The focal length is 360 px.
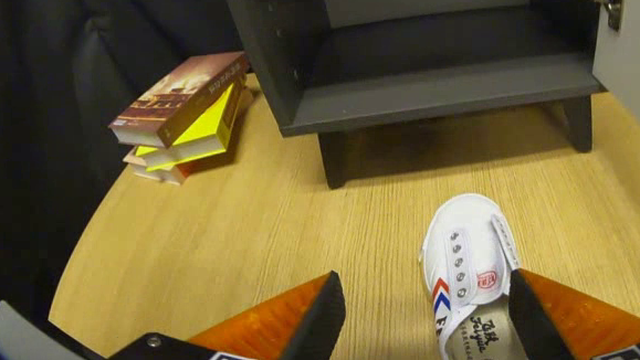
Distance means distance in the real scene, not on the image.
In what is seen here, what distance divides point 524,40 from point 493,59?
3.04 inches

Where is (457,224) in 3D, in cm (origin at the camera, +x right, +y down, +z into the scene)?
(11.5, 4.7, 29.4)

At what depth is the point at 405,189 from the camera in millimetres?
425

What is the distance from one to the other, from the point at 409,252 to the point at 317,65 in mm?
309

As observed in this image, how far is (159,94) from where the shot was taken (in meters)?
0.603

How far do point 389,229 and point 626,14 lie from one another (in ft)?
1.136

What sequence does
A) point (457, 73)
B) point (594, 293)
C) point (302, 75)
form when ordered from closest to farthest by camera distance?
point (594, 293) < point (457, 73) < point (302, 75)

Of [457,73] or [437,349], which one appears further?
[457,73]

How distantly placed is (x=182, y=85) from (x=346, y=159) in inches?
13.62

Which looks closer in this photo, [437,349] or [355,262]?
[437,349]

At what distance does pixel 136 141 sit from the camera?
0.554 metres

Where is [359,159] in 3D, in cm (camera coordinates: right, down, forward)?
(5.3, -3.1, 48.7)

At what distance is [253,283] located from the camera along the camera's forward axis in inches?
15.67

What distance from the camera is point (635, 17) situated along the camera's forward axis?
0.180 meters

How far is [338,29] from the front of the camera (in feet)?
1.889

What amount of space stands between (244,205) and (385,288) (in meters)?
0.237

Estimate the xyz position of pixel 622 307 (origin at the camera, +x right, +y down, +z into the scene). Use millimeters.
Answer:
(258, 152, 227)

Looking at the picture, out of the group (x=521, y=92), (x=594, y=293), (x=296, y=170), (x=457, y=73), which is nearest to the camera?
(x=594, y=293)

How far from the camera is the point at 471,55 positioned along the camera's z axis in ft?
1.292

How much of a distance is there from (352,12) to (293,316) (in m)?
0.588

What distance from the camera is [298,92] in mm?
412

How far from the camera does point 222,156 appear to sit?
1.970ft

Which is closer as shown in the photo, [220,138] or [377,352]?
[377,352]
